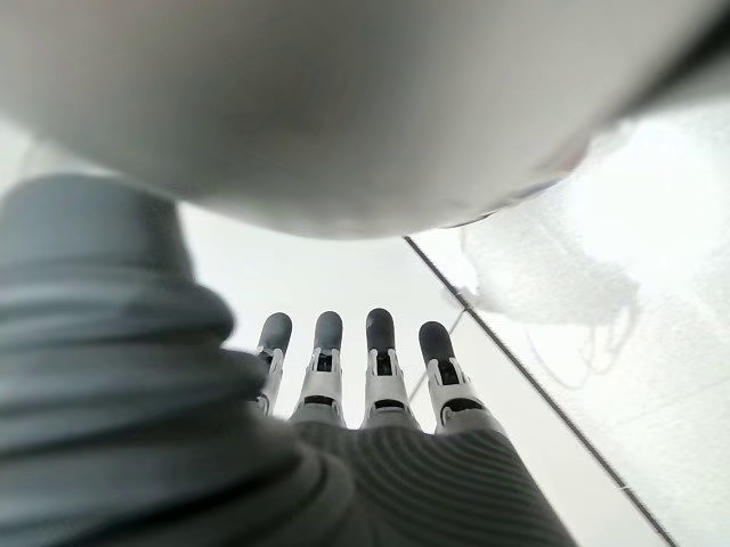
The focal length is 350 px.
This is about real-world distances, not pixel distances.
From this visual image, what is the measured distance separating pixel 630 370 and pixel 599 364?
0.123ft

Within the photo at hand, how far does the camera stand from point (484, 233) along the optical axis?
609 mm

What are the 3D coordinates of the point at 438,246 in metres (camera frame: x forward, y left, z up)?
(0.642, -0.177, 0.011)

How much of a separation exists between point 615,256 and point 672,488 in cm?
34.8

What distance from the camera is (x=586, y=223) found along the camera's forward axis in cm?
54.3

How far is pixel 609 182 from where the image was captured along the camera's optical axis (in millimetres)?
521

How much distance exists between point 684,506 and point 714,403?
0.521 ft

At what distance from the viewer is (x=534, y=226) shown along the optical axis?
1.887ft

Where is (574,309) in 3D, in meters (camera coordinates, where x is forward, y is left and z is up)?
(0.568, -0.364, -0.088)

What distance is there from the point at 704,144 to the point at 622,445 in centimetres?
44.4

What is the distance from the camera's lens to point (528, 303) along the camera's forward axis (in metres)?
0.595

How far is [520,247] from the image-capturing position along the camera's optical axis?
58.8 cm

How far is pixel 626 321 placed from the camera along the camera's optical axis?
1.770 feet

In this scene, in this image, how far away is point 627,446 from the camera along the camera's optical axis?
1.829 ft

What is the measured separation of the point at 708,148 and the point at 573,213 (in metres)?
0.161

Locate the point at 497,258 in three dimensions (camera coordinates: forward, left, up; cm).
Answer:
(60.5, -26.5, -0.9)

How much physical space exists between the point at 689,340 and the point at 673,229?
156 millimetres

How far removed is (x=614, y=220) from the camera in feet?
1.726
